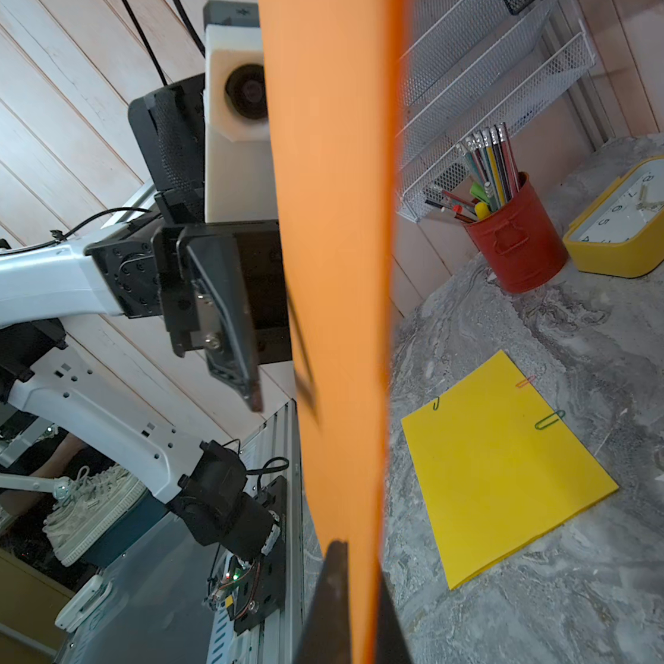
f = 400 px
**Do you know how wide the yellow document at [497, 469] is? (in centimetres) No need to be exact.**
15 cm

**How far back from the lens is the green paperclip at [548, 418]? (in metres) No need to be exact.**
0.37 m

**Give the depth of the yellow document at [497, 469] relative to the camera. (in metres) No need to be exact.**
0.37 m

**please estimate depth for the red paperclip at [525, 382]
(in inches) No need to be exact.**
17 in

